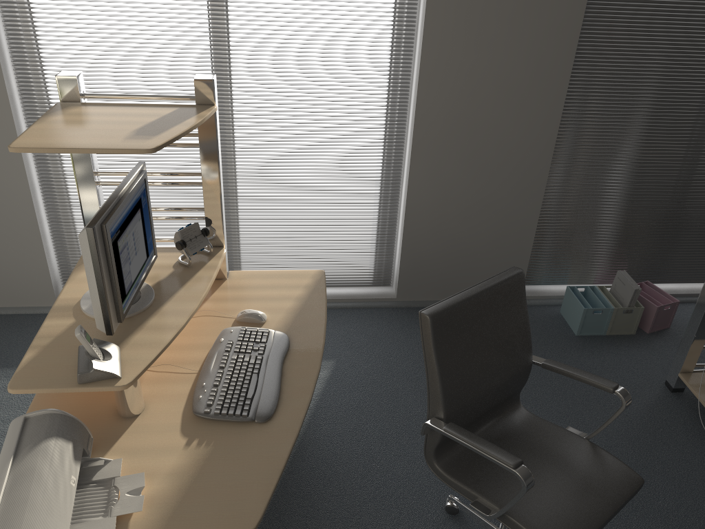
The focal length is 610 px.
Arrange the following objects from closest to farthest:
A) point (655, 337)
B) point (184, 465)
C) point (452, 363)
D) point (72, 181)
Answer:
1. point (184, 465)
2. point (452, 363)
3. point (72, 181)
4. point (655, 337)

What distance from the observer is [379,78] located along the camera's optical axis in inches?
124

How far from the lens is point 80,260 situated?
2361 millimetres

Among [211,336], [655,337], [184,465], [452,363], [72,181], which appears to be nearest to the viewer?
[184,465]

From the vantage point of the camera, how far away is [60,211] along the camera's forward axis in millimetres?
3339

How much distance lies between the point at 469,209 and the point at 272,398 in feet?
6.40

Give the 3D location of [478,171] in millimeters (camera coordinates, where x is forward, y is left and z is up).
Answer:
(3388, -697, 518)

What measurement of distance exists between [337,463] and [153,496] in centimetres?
119

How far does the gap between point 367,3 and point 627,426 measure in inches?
94.8

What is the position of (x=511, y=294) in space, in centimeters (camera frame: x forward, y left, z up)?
(211, -55, -10)

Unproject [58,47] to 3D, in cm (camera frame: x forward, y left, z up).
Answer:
(292, 141, 104)

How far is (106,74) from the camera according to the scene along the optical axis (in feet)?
9.88

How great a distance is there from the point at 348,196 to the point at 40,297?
1.87 meters

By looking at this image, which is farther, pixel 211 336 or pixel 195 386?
pixel 211 336

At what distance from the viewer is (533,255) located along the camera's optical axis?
3.79 m

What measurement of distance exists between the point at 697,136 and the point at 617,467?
230 centimetres

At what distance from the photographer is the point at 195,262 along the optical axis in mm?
2388

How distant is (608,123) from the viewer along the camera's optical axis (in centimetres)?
340

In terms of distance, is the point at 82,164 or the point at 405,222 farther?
the point at 405,222

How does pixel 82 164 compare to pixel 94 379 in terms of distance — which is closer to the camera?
pixel 94 379

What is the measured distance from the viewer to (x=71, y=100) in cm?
216

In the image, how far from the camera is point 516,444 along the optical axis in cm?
215

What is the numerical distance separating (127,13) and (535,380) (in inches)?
110
